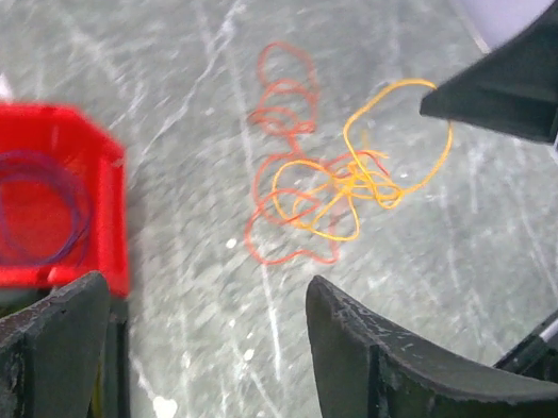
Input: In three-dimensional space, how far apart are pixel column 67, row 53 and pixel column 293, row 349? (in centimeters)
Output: Straight-line distance, pixel column 67, row 53 to pixel column 293, row 349: 32.7 centimeters.
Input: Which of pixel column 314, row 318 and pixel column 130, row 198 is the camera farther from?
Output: Comparing pixel column 314, row 318 with pixel column 130, row 198, the object at greater depth is pixel column 130, row 198.
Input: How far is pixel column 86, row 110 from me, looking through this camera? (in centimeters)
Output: The camera is separated from pixel column 86, row 110 by 38.4 centimeters.
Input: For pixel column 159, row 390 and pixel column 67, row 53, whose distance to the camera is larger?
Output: Of the pair pixel column 159, row 390 and pixel column 67, row 53, the one farther out is pixel column 67, row 53.
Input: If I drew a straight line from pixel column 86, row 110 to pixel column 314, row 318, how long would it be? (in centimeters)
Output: The straight-line distance between pixel column 86, row 110 and pixel column 314, row 318 is 32.6 centimeters.
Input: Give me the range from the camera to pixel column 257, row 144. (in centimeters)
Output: Along the camera's viewing axis, pixel column 257, row 144 is 45.0 centimeters out.
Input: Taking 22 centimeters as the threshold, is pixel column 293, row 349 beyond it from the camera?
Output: yep
